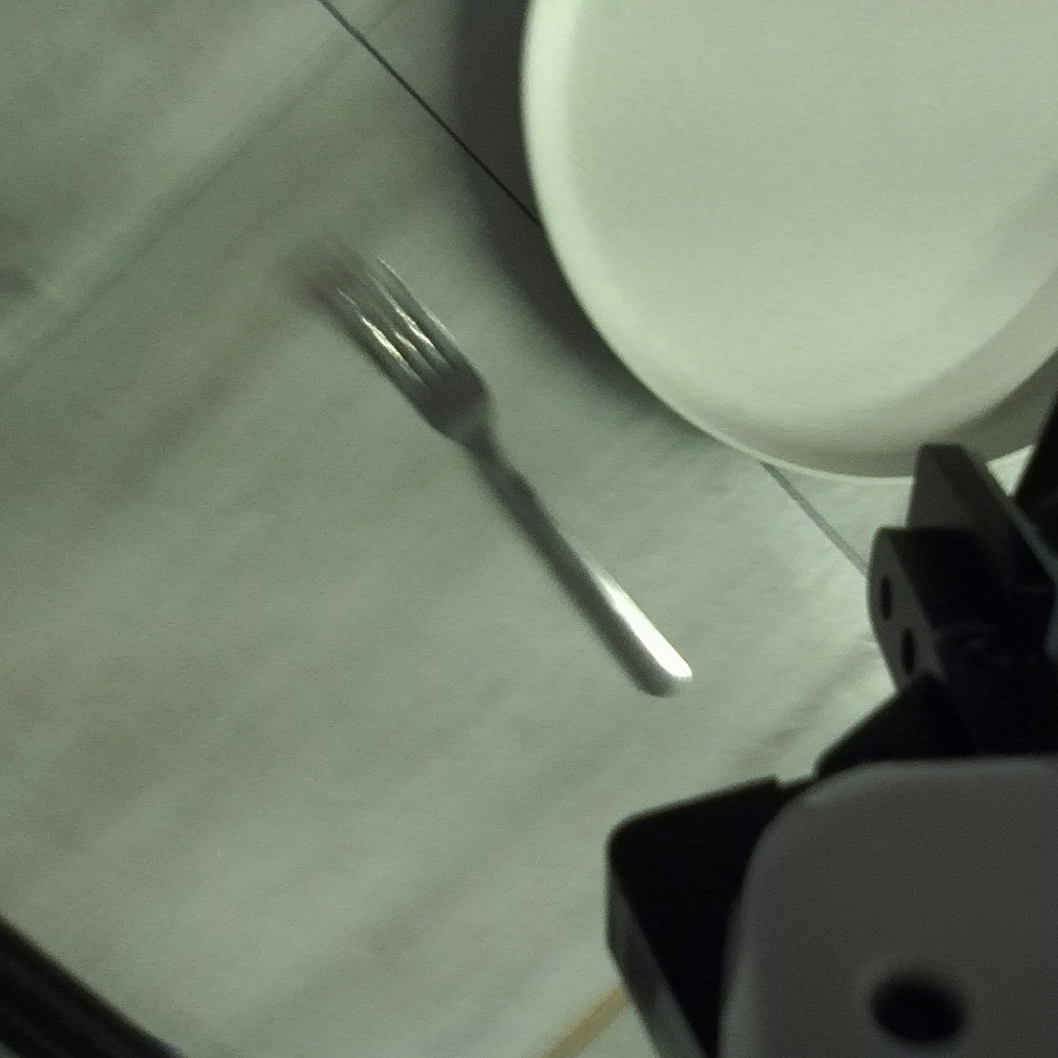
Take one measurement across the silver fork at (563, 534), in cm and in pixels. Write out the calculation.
Actual size: about 18.9 cm
Opposite edges: (341, 261), (685, 684)
Size in pixels = sqrt((685 - 341)^2 + (684 - 261)^2) = 545 px
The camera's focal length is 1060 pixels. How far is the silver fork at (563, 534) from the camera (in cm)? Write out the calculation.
Distance from the camera = focal length * actual size / size in pixels = 1060 * 18.9 / 545 = 36.8 cm
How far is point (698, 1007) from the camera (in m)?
0.087
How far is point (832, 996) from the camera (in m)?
0.067
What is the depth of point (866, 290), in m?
0.376
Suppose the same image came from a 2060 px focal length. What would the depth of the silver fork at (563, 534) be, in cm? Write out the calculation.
Distance from the camera = focal length * actual size / size in pixels = 2060 * 18.9 / 545 = 71.4 cm
